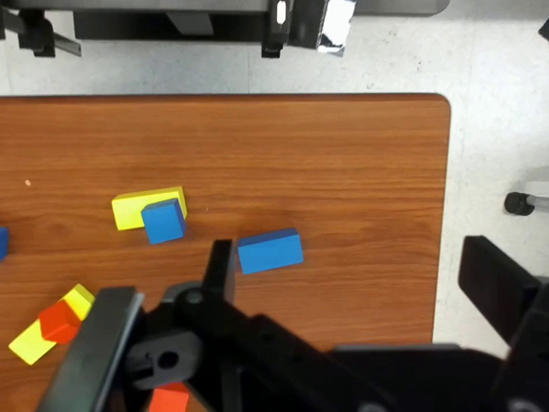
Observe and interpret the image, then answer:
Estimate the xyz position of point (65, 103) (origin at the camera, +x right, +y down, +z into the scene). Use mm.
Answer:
(-189, -93, 383)

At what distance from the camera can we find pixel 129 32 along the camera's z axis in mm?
981

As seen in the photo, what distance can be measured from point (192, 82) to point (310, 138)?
0.766m

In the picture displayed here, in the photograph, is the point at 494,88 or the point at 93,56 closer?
the point at 93,56

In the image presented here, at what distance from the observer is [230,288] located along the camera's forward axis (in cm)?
14.0

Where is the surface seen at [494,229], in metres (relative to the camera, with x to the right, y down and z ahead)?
(0.651, 0.070, 1.238)

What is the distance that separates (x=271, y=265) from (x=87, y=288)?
0.627ft

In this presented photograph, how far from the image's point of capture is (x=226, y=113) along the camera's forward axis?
1.287 ft

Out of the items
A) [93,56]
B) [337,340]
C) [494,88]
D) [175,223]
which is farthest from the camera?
[494,88]

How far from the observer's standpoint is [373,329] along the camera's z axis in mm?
458

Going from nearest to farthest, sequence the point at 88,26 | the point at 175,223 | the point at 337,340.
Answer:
the point at 175,223
the point at 337,340
the point at 88,26

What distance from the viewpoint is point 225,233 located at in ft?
1.378

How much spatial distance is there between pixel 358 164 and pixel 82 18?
0.856 m

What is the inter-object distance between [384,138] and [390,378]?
348 mm

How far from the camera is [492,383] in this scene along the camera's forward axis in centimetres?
7.5

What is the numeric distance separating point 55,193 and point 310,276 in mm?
262

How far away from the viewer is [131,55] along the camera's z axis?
3.470ft

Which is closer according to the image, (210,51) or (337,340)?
(337,340)

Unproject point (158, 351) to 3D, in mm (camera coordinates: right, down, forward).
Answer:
(-31, 38, 111)

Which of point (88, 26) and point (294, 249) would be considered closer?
point (294, 249)

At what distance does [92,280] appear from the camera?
1.384 feet

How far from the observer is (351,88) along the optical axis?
1116mm

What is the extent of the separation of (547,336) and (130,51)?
113.1 centimetres
